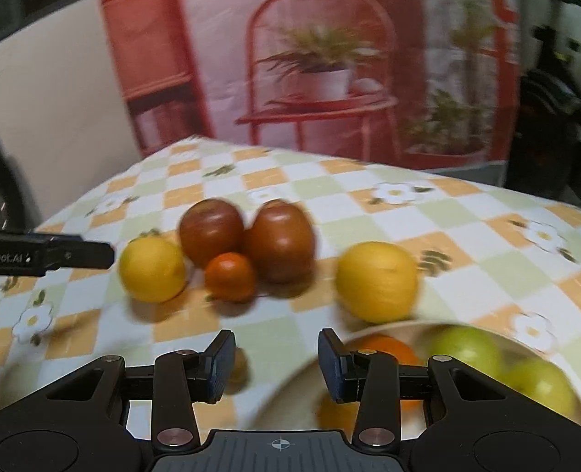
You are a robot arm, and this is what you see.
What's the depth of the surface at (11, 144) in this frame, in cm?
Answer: 97.0 centimetres
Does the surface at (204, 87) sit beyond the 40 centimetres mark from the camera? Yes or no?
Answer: Yes
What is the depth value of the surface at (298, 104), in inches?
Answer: 34.9 inches
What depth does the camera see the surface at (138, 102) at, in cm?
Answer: 78.1 centimetres
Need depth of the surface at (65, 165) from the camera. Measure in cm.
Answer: 110.1 centimetres
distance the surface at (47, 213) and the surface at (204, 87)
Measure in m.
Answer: 0.921 metres
